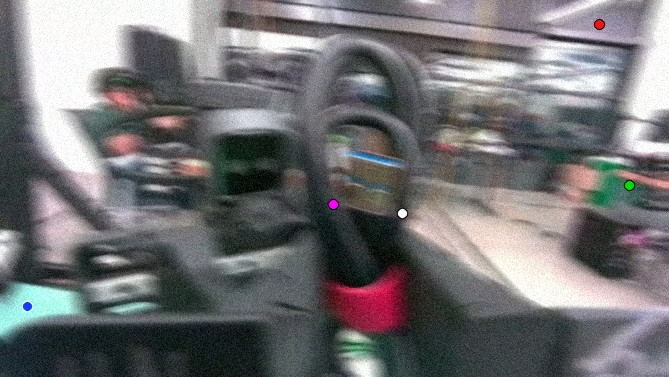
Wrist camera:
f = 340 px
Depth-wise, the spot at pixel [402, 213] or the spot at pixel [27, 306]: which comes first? the spot at pixel [402, 213]
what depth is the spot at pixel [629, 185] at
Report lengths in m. 3.0 metres
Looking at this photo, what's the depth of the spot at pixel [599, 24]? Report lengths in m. 4.3 metres
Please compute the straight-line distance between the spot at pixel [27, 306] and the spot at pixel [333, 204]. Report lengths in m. 0.6 metres
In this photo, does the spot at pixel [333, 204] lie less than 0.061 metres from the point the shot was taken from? no
